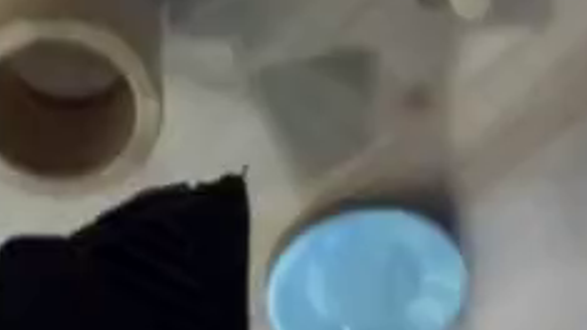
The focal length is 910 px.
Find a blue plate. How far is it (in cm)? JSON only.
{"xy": [368, 273], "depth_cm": 35.9}
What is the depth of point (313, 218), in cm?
34.8
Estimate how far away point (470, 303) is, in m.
0.377
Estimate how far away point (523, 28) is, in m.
0.318
